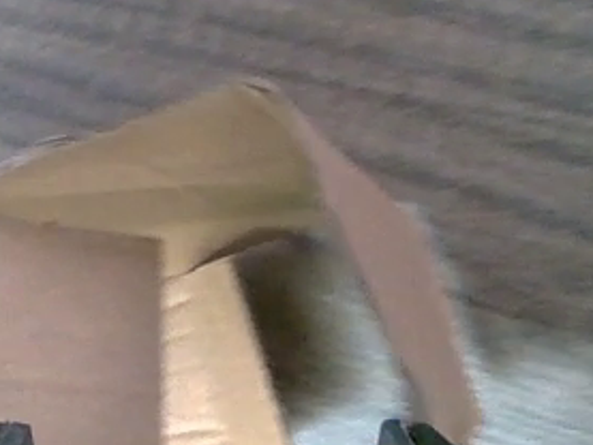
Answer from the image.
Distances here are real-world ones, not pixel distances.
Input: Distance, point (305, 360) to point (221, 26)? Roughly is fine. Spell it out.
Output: eighty-five millimetres
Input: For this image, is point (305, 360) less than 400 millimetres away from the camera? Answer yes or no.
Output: yes
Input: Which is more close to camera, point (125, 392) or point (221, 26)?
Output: point (125, 392)
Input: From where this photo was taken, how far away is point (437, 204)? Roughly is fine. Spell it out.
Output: one hundred ninety-three millimetres
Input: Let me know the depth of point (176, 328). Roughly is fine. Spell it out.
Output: one hundred ninety-nine millimetres
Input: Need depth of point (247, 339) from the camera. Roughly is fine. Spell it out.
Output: one hundred ninety-seven millimetres
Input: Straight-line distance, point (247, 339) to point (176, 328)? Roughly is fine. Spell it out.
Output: seventeen millimetres
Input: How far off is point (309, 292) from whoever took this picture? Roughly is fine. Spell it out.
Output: two hundred millimetres
